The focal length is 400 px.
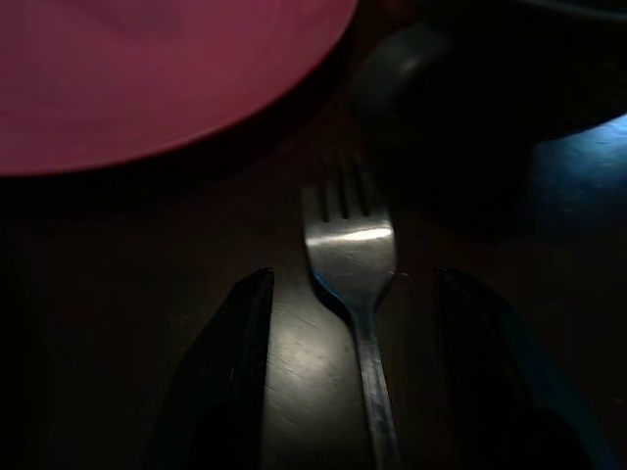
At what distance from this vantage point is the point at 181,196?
124mm

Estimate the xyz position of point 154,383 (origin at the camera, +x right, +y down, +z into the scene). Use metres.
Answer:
(-0.039, 0.037, 0.099)

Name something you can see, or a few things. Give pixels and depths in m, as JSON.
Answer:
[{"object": "metal fork", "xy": [351, 251], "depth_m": 0.106}]

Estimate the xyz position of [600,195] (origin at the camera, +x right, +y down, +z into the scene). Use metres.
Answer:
(0.091, -0.012, 0.125)

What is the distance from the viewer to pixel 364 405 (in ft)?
0.31

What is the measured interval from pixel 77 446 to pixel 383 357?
2.88 inches

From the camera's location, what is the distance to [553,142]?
0.438 ft

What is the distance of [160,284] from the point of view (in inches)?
4.39

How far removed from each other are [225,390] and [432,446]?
0.05 metres

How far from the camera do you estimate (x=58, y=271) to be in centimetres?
11.2

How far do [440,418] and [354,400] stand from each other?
0.067 ft

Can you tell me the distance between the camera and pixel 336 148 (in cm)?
13.3

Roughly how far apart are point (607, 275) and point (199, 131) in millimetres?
120

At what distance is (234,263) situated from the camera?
0.12 meters

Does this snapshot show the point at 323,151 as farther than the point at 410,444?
Yes

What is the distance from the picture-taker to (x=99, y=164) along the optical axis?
101mm

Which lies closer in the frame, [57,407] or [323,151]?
[57,407]
